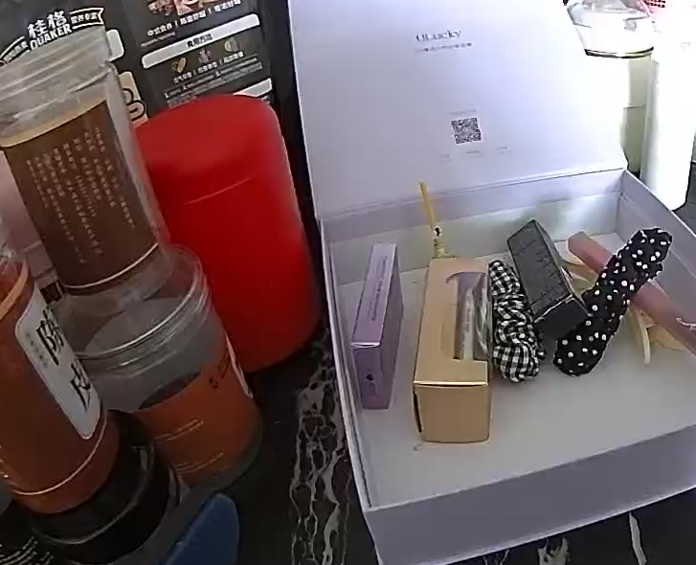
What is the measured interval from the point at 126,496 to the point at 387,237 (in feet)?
0.804

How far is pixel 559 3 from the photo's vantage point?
425 mm

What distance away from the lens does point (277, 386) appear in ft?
1.165

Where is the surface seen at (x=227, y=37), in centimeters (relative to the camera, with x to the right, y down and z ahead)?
(-8.9, -16.6, 37.6)

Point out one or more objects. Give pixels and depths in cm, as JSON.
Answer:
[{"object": "red canister", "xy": [231, 229], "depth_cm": 30.4}, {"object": "black dotted hair clip", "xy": [615, 291], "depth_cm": 30.0}, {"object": "black box", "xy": [545, 271], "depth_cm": 32.8}, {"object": "black Quaker bag", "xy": [140, 9], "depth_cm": 34.2}, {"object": "purple box", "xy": [378, 309], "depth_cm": 31.0}, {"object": "gold box", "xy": [454, 353], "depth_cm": 28.5}]

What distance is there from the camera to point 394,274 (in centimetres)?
34.1

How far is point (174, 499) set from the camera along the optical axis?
23.8 cm

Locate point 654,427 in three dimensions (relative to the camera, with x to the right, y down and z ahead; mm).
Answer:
(159, 76, 272)

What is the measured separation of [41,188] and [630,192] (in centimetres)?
36.4

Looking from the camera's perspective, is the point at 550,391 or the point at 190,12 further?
the point at 190,12

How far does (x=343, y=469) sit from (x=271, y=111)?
19.9 centimetres

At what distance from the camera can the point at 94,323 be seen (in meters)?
0.245

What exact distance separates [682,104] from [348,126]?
0.250 meters

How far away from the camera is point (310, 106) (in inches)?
16.18

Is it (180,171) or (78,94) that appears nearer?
(78,94)

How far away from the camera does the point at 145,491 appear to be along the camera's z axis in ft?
0.717

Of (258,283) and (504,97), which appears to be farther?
(504,97)

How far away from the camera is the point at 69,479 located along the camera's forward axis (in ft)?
0.668
